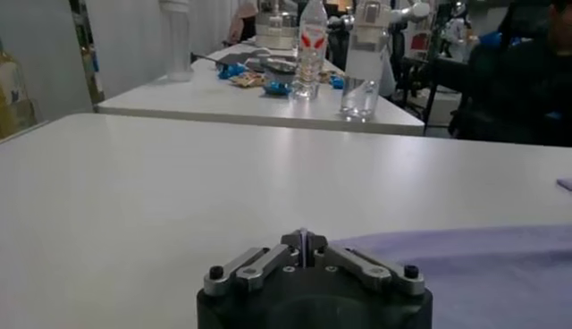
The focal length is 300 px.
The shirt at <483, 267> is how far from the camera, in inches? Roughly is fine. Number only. 9
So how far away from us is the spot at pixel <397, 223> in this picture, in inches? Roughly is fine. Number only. 10
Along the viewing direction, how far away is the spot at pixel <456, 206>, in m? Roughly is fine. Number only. 0.29
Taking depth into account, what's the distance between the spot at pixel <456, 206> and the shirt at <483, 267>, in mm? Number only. 71
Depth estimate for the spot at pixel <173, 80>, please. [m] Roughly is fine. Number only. 0.75
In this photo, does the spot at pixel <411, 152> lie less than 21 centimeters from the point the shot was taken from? no
